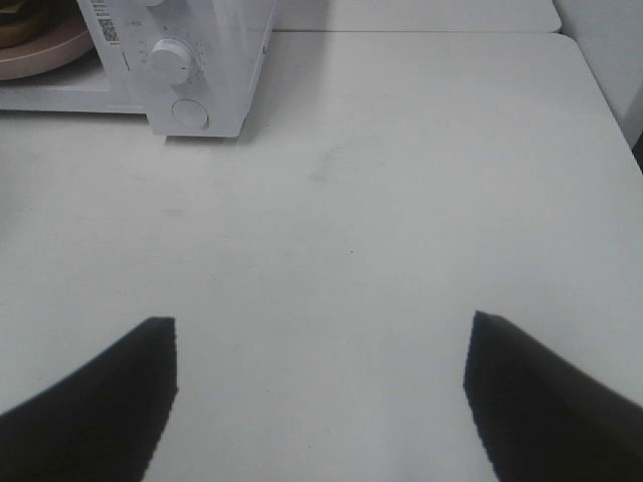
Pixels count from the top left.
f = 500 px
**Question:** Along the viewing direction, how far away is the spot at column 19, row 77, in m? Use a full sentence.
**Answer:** The spot at column 19, row 77 lies at roughly 0.550 m from the camera.

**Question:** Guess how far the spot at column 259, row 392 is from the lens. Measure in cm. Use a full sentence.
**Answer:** The spot at column 259, row 392 has a depth from the camera of 36.5 cm.

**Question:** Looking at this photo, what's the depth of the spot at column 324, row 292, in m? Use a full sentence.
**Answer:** The spot at column 324, row 292 lies at roughly 0.418 m from the camera.

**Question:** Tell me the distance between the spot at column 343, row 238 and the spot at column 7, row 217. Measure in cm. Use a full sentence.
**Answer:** The vector from the spot at column 343, row 238 to the spot at column 7, row 217 has a length of 32.1 cm.

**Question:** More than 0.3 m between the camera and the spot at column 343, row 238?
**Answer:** Yes

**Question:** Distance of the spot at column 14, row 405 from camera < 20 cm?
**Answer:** No

